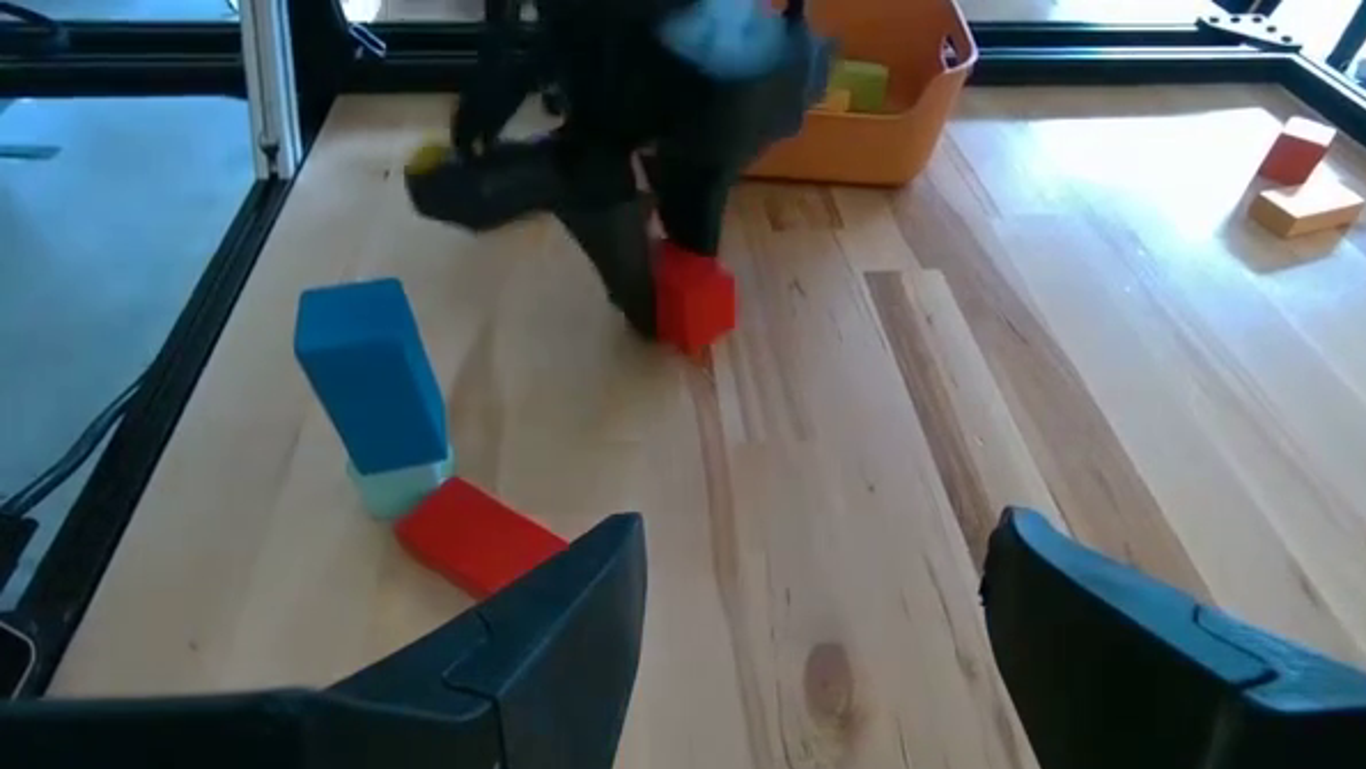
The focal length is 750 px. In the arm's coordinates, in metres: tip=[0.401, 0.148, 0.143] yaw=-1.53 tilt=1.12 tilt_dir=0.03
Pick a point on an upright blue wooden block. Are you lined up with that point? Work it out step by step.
Upright blue wooden block: at (368, 382)
Spot straight below the gripper: below the image
Gap right in the image ≈ -0.128 m
Gap up in the image ≈ 0.104 m
Image right, in the arm's axes = (cos(yaw), sin(yaw)) = (cos(-1.53), sin(-1.53)) = (0.041, -0.999)
Image up, in the arm's axes = (-sin(yaw), cos(yaw)) = (0.999, 0.041)
Move = gap right × image right + gap up × image up = -0.128 × (0.041, -0.999) + 0.104 × (0.999, 0.041) = (0.099, 0.132) m
New position = tip + move = (0.401, 0.148) + (0.099, 0.132) = (0.500, 0.280) m
Length of the move = √(0.099² + 0.132²) = 0.165 m
Lined up (within 0.02 m)? 0.165 ≥ 0.02, so no
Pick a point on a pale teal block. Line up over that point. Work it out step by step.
Pale teal block: at (400, 485)
Spot straight below the gripper: below the image
Gap right in the image ≈ -0.134 m
Gap up in the image ≈ 0.105 m
Image right, in the arm's axes = (cos(yaw), sin(yaw)) = (cos(-1.53), sin(-1.53)) = (0.041, -0.999)
Image up, in the arm's axes = (-sin(yaw), cos(yaw)) = (0.999, 0.041)
Move = gap right × image right + gap up × image up = -0.134 × (0.041, -0.999) + 0.105 × (0.999, 0.041) = (0.099, 0.138) m
New position = tip + move = (0.401, 0.148) + (0.099, 0.138) = (0.500, 0.286) m
Length of the move = √(0.099² + 0.138²) = 0.170 m
Lined up before the move (within 0.02 m)? 0.170 ≥ 0.02, so no
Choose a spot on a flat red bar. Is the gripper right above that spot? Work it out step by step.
Flat red bar: at (478, 536)
Spot straight below the gripper: below the image
Gap right in the image ≈ -0.103 m
Gap up in the image ≈ 0.089 m
Image right, in the arm's axes = (cos(yaw), sin(yaw)) = (cos(-1.53), sin(-1.53)) = (0.041, -0.999)
Image up, in the arm's axes = (-sin(yaw), cos(yaw)) = (0.999, 0.041)
Move = gap right × image right + gap up × image up = -0.103 × (0.041, -0.999) + 0.089 × (0.999, 0.041) = (0.085, 0.107) m
New position = tip + move = (0.401, 0.148) + (0.085, 0.107) = (0.486, 0.255) m
Length of the move = √(0.085² + 0.107²) = 0.137 m
Lined up (within 0.02 m)? 0.137 ≥ 0.02, so no
